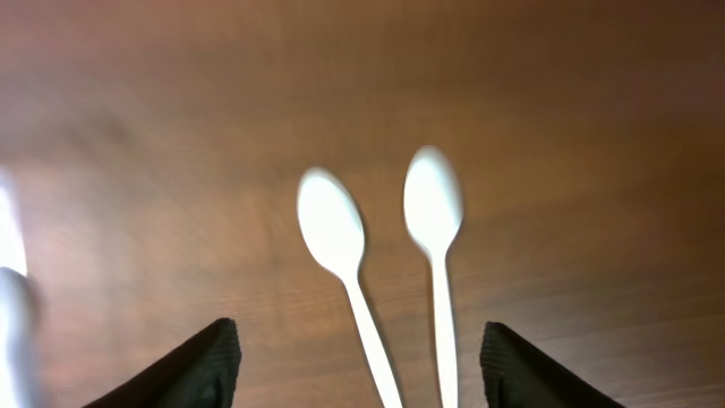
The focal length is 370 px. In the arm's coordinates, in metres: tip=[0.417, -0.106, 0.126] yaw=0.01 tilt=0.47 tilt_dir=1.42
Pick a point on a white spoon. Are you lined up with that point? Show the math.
White spoon: at (331, 224)
Going straight down, the gripper lands at: (342, 267)
Gap right in the image ≈ -0.007 m
Gap up in the image ≈ 0.026 m
Image right, in the arm's axes = (cos(yaw), sin(yaw)) = (cos(0.01), sin(0.01)) = (1.000, 0.010)
Image up, in the arm's axes = (-sin(yaw), cos(yaw)) = (-0.010, 1.000)
Move = gap right × image right + gap up × image up = -0.007 × (1.000, 0.010) + 0.026 × (-0.010, 1.000) = (-0.007, 0.026) m
Goal = tip + move = (0.417, -0.106) + (-0.007, 0.026) = (0.410, -0.080) m
Distance to move = √((-0.007)² + 0.026²) = 0.027 m
Lined up (within 0.02 m)? 0.027 ≥ 0.02, so no
